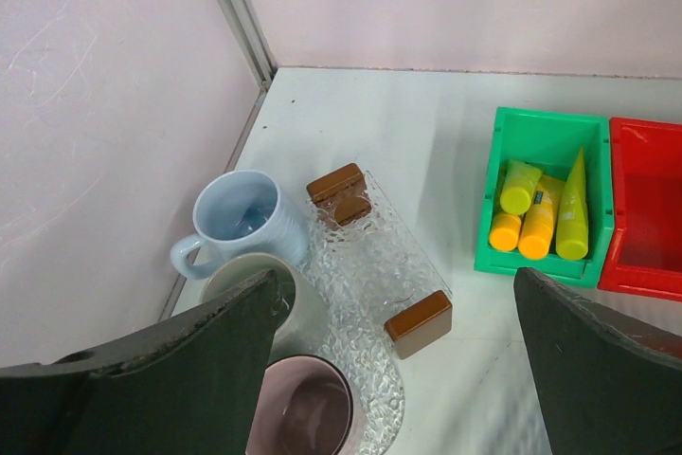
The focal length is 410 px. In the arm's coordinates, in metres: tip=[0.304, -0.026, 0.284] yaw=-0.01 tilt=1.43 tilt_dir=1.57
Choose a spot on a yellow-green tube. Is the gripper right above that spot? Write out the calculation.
Yellow-green tube: pixel (572, 220)
Going straight down, the gripper lands at: (425, 403)
Gap right in the image ≈ 0.150 m
Gap up in the image ≈ 0.151 m
Image right, in the arm's axes = (cos(yaw), sin(yaw)) = (cos(-0.01), sin(-0.01)) = (1.000, -0.010)
Image up, in the arm's axes = (-sin(yaw), cos(yaw)) = (0.010, 1.000)
Move = gap right × image right + gap up × image up = 0.150 × (1.000, -0.010) + 0.151 × (0.010, 1.000) = (0.152, 0.149) m
Target = tip + move = (0.304, -0.026) + (0.152, 0.149) = (0.456, 0.123) m
Length of the move = √(0.152² + 0.149²) = 0.213 m
Lined up (within 0.02 m)? 0.213 ≥ 0.02, so no
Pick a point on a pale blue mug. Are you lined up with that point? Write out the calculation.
Pale blue mug: pixel (248, 220)
Going straight down, the gripper lands at: (425, 403)
Gap right in the image ≈ -0.203 m
Gap up in the image ≈ 0.205 m
Image right, in the arm's axes = (cos(yaw), sin(yaw)) = (cos(-0.01), sin(-0.01)) = (1.000, -0.010)
Image up, in the arm's axes = (-sin(yaw), cos(yaw)) = (0.010, 1.000)
Move = gap right × image right + gap up × image up = -0.203 × (1.000, -0.010) + 0.205 × (0.010, 1.000) = (-0.201, 0.207) m
Target = tip + move = (0.304, -0.026) + (-0.201, 0.207) = (0.103, 0.181) m
Length of the move = √((-0.201)² + 0.207²) = 0.289 m
Lined up (within 0.02 m)? 0.289 ≥ 0.02, so no
